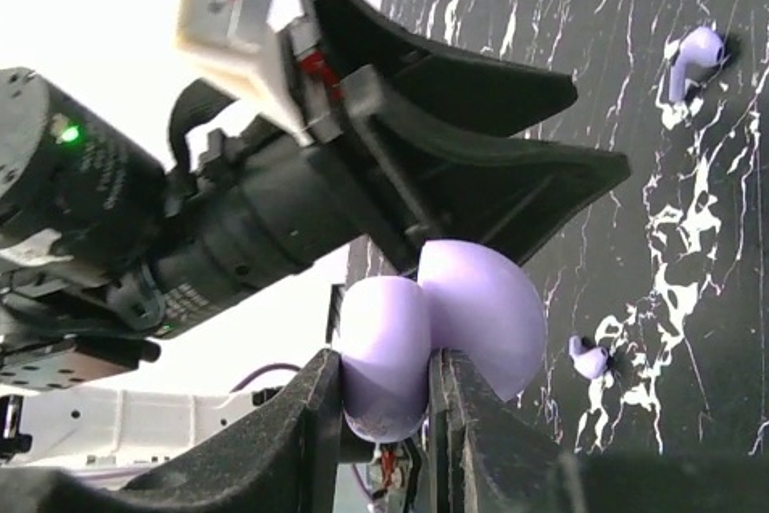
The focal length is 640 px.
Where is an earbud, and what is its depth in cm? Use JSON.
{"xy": [703, 50], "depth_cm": 25.6}
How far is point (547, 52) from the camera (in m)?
0.385
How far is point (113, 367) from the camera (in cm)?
27.5
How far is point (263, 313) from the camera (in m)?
0.904
